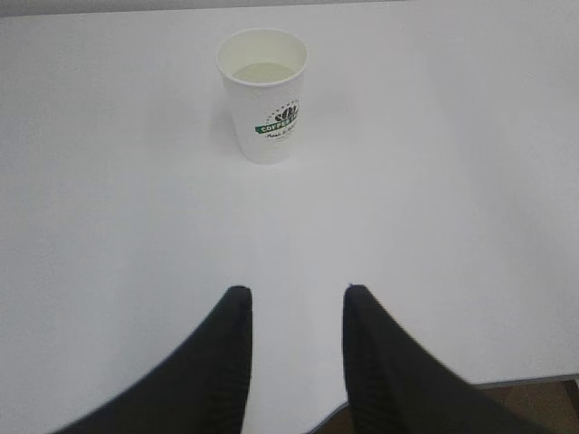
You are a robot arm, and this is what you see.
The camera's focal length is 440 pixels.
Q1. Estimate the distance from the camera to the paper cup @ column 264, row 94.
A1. 39.4 cm.

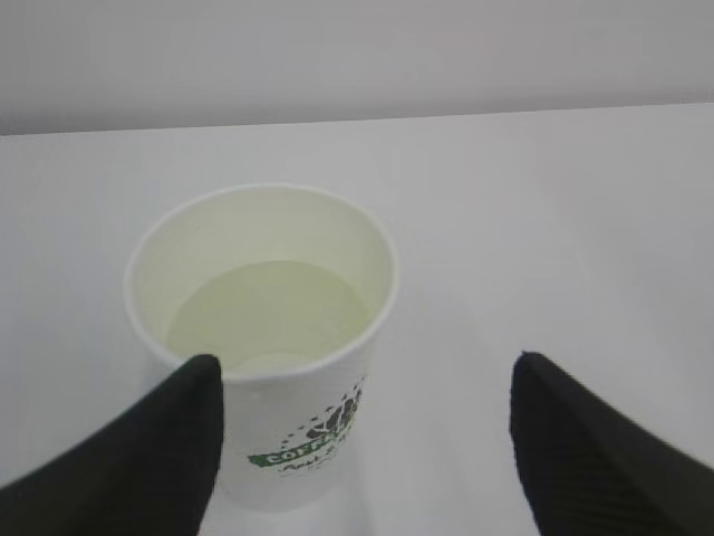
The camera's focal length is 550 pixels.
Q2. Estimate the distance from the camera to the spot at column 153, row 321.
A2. 17.3 cm.

